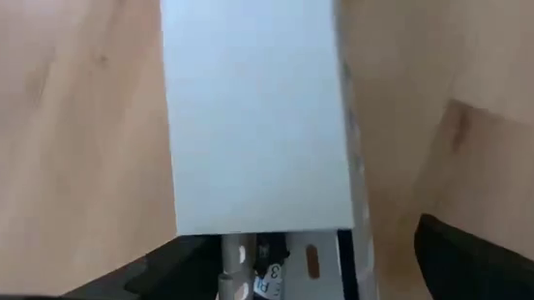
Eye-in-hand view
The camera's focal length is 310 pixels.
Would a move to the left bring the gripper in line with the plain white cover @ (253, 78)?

yes

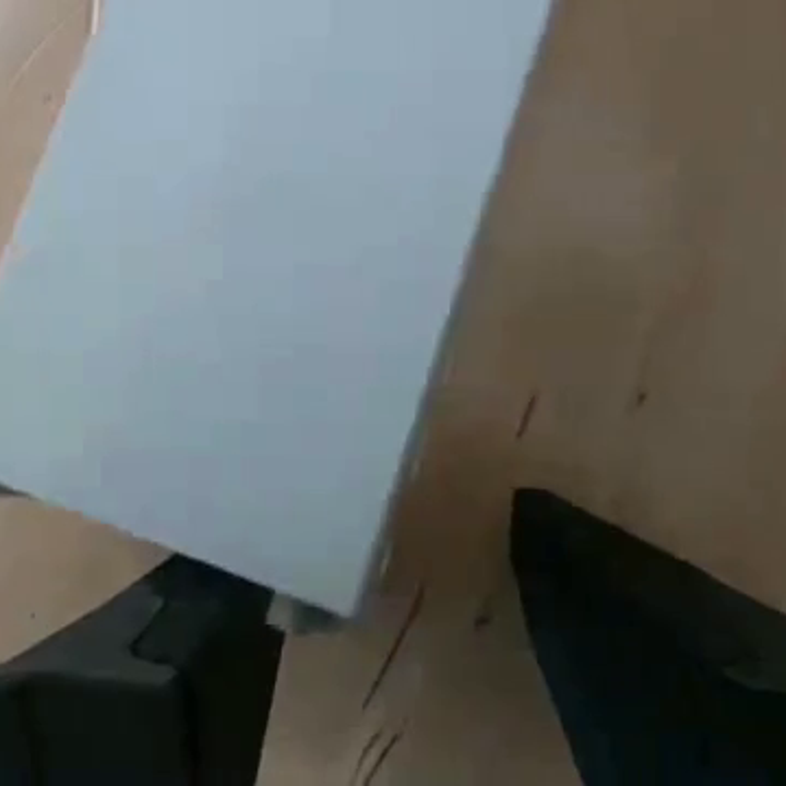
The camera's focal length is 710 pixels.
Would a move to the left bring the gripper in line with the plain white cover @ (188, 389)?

yes

